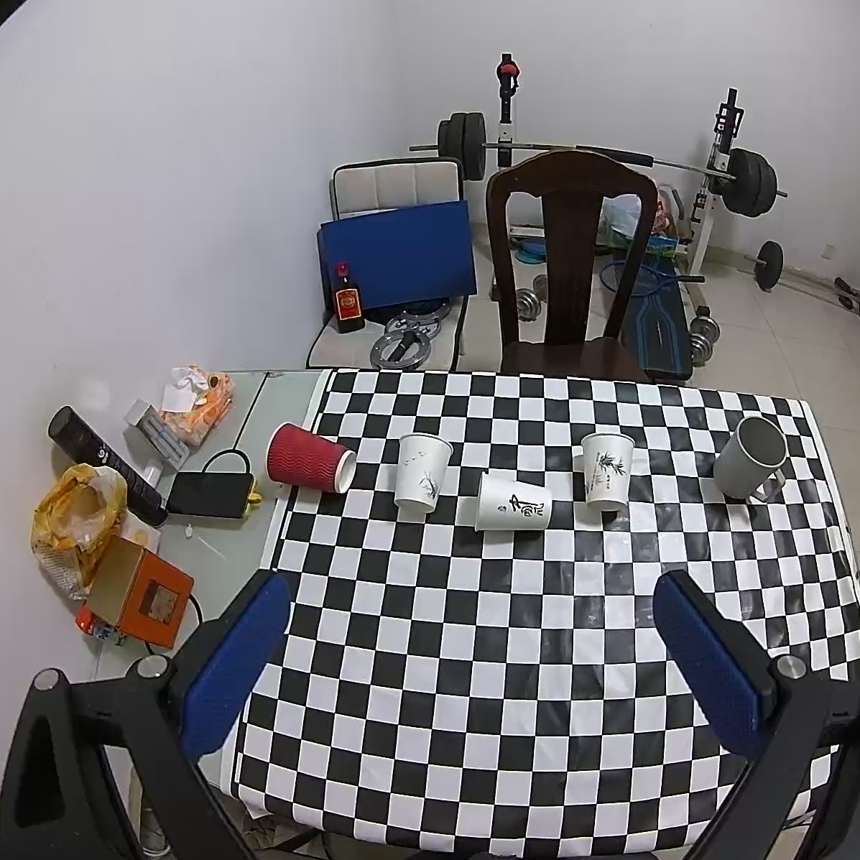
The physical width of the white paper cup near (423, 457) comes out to 5.7cm.
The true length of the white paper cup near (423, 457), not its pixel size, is 9.8cm.
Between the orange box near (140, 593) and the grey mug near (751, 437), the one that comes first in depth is the orange box.
